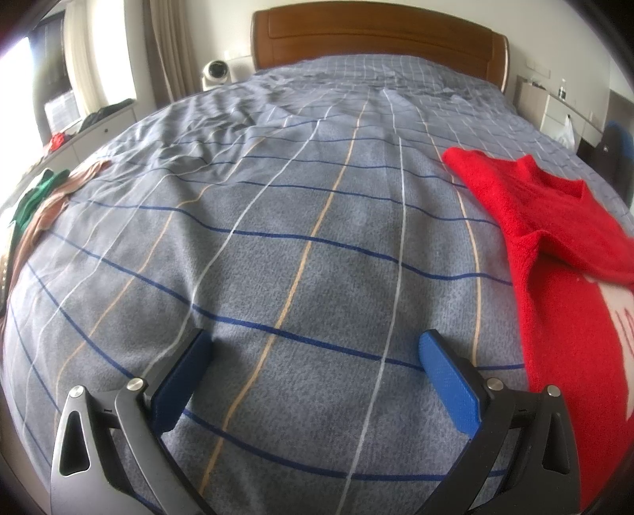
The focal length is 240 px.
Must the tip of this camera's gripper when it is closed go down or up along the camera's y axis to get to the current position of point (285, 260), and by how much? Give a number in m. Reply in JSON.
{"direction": "up", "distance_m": 0.036}

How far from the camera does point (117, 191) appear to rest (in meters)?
0.197

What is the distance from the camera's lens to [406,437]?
0.073 metres

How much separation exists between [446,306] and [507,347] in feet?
0.138

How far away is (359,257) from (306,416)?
8.4 centimetres

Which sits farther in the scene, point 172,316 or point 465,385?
point 172,316

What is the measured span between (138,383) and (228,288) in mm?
68

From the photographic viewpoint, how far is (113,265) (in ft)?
0.421

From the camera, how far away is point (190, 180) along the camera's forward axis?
0.660 ft

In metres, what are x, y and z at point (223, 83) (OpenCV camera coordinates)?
(-0.784, -1.515, 1.556)

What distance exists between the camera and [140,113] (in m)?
1.379

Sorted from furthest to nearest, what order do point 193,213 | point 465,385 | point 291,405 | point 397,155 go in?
point 397,155 > point 193,213 > point 291,405 > point 465,385

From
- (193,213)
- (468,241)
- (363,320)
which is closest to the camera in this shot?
(363,320)

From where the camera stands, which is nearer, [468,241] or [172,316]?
[172,316]

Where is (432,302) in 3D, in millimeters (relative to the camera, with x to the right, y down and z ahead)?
(59, 20, 113)

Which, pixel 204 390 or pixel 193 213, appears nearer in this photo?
pixel 204 390

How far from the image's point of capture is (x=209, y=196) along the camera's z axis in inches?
6.98

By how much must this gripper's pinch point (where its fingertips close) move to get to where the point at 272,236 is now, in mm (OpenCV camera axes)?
(-26, -50, 13)

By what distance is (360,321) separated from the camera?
0.107 m

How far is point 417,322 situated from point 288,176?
5.92 inches

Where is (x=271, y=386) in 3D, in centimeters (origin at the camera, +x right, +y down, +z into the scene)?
(-1.8, 5.0, 8.9)

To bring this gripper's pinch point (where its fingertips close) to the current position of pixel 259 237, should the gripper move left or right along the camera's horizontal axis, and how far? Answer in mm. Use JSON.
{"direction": "left", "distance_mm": 33}

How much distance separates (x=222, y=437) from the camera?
73 millimetres

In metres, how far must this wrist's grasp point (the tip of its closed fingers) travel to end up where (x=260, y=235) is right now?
0.062

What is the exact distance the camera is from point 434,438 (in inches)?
2.79

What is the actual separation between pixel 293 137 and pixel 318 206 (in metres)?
0.147

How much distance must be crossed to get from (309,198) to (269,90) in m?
0.423
